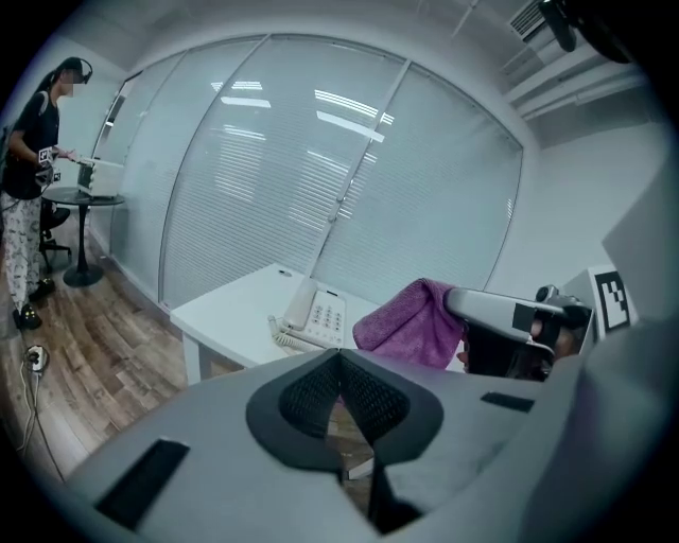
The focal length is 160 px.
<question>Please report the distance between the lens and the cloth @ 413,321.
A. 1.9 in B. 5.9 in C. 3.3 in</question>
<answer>B</answer>
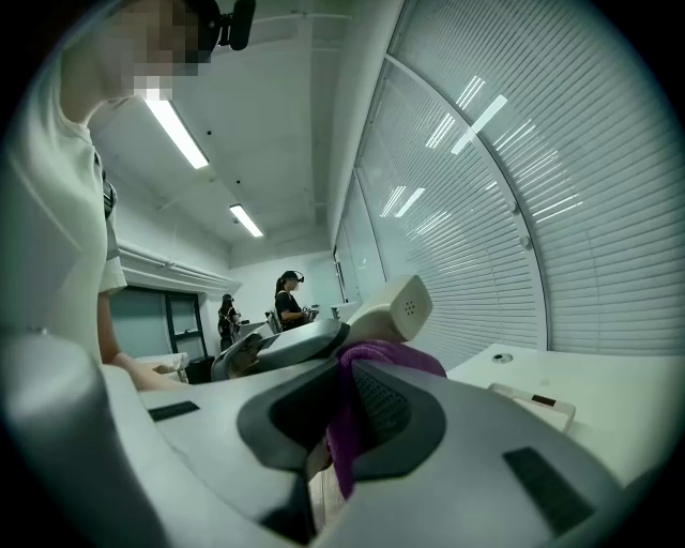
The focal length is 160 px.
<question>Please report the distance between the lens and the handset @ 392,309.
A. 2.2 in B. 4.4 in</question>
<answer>B</answer>
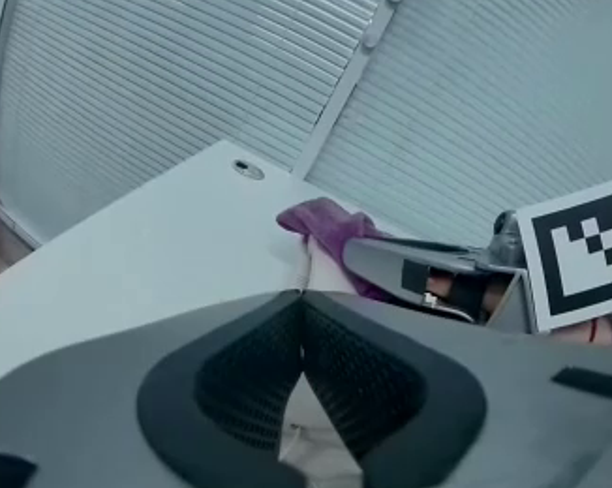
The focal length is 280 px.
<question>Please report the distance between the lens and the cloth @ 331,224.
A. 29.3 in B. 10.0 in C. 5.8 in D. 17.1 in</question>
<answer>B</answer>
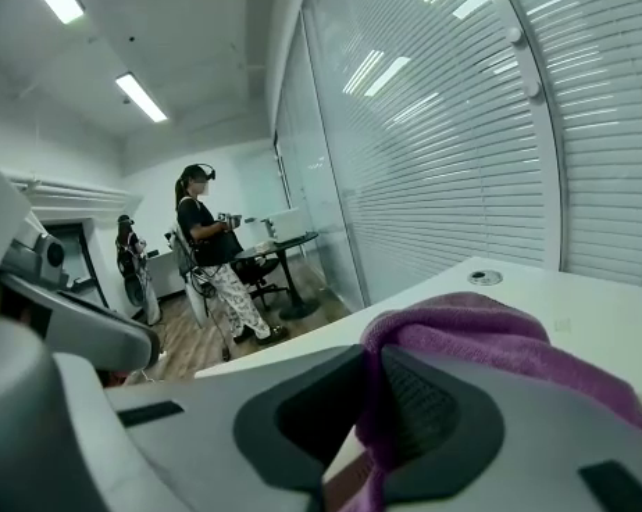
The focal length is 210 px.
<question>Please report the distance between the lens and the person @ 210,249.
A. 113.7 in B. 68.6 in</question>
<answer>B</answer>
